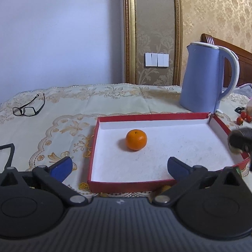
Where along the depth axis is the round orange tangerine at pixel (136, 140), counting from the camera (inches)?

11.0 inches

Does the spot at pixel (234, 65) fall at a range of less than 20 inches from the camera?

Yes

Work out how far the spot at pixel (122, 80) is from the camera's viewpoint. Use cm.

98.9 centimeters

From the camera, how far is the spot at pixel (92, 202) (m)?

0.060 meters

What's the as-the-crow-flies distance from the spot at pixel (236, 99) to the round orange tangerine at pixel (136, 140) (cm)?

66.5 centimeters

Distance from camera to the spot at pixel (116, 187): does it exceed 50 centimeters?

No

